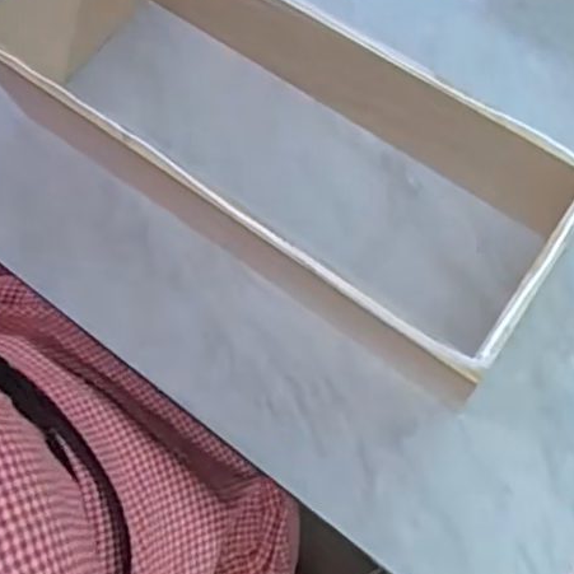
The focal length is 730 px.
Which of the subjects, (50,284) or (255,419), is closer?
(255,419)

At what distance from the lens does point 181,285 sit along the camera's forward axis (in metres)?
0.446

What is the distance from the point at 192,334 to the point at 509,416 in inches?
7.33

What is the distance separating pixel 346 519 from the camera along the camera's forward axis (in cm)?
39.2

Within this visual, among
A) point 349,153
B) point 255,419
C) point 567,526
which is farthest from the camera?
point 349,153

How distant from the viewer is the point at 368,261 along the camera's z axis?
0.450 meters

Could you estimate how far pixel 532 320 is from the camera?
0.403 m

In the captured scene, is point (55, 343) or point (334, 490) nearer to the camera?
point (334, 490)

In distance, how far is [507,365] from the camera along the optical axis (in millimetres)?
401

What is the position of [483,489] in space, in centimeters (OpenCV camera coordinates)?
(10.3, 10.6, 38.3)

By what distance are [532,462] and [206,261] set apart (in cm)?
21.8

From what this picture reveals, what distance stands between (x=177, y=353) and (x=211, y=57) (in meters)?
0.203

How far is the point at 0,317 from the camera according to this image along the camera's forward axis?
48.3 cm

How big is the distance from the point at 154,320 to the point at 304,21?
7.62 inches

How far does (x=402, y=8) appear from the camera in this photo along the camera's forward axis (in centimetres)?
49.4

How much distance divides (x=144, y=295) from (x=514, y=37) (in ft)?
0.976

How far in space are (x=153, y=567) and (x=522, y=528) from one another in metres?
0.195

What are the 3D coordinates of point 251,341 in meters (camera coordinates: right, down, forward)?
(-0.019, 0.030, 0.426)

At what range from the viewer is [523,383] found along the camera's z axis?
1.304ft

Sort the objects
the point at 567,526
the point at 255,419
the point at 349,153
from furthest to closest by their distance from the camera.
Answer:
the point at 349,153
the point at 255,419
the point at 567,526

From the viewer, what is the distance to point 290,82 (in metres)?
0.472

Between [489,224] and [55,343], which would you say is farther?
[55,343]

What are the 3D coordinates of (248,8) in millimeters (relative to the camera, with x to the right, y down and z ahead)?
(-23, -167, 427)
